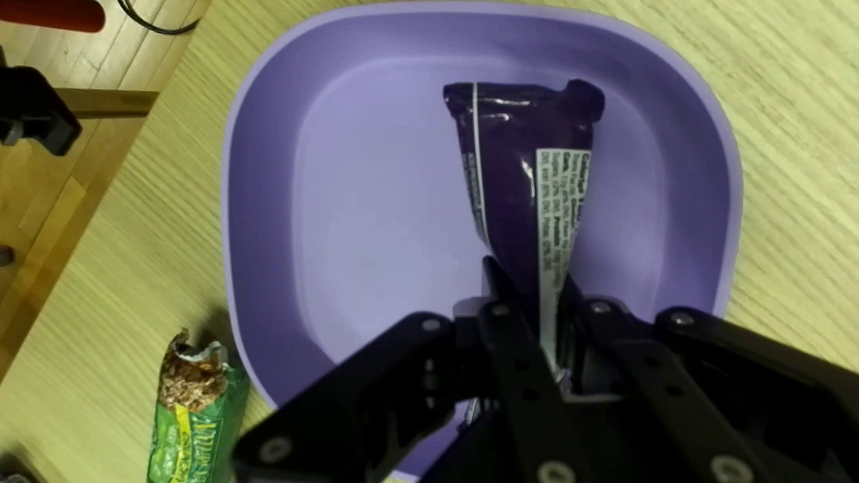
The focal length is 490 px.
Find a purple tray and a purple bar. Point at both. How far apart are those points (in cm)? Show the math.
Purple tray: at (375, 200), depth ≈ 21.1 cm
Purple bar: at (531, 200), depth ≈ 13.7 cm
Gap in the image plane ≈ 5.3 cm
Depth gap = 21.1 - 13.7 = 7.4 cm
Straight-line distance = √(gap in the image plane² + depth gap²) = √(5.3² + 7.4²) = 9.1 cm
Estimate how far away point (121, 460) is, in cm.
30.2
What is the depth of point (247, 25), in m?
0.206
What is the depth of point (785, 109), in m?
0.163
